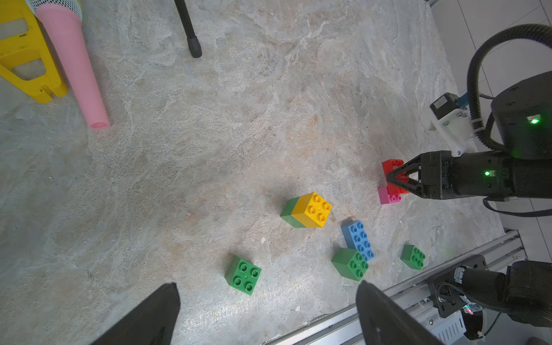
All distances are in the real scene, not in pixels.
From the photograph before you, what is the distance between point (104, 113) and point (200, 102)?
119 millimetres

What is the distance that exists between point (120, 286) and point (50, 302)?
61mm

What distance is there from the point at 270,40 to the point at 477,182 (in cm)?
38.9

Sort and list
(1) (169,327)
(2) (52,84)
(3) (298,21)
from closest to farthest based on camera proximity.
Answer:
(1) (169,327) → (2) (52,84) → (3) (298,21)

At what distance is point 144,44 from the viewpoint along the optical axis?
11.23 inches

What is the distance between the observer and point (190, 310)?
239 mm

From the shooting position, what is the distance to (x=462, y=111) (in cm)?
27.9

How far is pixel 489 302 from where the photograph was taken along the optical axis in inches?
13.12

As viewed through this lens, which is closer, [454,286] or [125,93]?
[125,93]

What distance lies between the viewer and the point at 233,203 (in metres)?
0.28

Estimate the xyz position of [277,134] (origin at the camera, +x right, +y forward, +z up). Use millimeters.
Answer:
(16, 330, 75)

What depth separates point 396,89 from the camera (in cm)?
47.2

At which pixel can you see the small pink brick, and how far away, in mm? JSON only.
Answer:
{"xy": [387, 196], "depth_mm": 373}

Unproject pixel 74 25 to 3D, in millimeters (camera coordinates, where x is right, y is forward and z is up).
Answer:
(-233, 232, 177)

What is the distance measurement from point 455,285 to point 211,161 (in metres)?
0.51

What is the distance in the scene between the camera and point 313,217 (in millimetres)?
240

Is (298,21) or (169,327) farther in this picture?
(298,21)

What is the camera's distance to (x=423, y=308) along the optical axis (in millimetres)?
367
